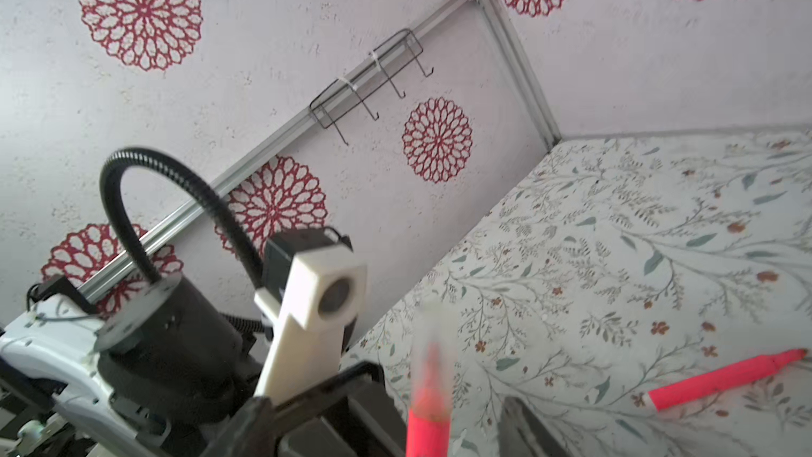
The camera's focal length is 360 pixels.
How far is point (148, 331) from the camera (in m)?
0.195
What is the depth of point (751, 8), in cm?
45.1
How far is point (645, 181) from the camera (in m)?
0.547
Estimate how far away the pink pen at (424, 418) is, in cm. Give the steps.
True size ≈ 1.4 cm
Edges: (408, 418), (449, 420)
Size in pixels = sqrt((449 - 408)^2 + (420 - 418)^2) = 41 px
Distance from the camera = focal length * true size / size in pixels = 360 * 1.4 / 41 = 12.3 cm
